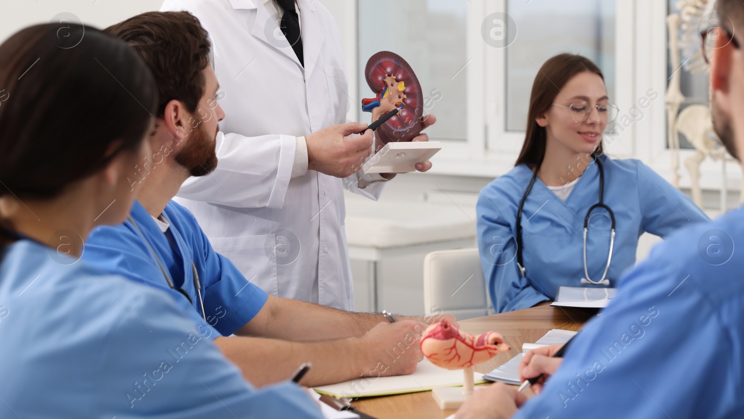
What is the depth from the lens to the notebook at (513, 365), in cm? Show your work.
Edges: (483, 377), (577, 332)
Real size across the view ≈ 21.0 cm
Size in the image = sqrt((577 - 483)^2 + (377 - 332)^2) = 104 px
Focal length ≈ 780 px
Distance = focal length * real size / size in the image = 780 * 21.0 / 104 = 157.5 cm
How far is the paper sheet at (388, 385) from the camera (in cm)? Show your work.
Edges: (316, 390), (461, 369)
Real size across the view ≈ 27.7 cm
Size in the image = sqrt((461 - 316)^2 + (390 - 369)^2) = 147 px
Distance = focal length * real size / size in the image = 780 * 27.7 / 147 = 147.0 cm
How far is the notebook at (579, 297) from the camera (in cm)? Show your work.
Edges: (556, 294), (613, 296)
Real size across the view ≈ 15.0 cm
Size in the image = sqrt((613 - 556)^2 + (296 - 294)^2) = 57 px
Distance = focal length * real size / size in the image = 780 * 15.0 / 57 = 205.3 cm
